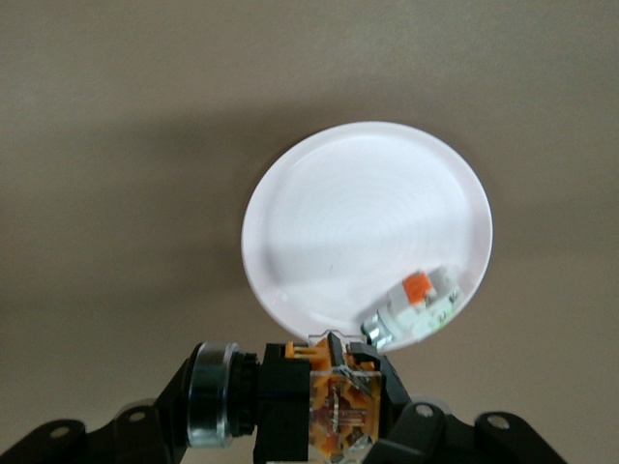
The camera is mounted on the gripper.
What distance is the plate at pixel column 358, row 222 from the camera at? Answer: 28.8 cm
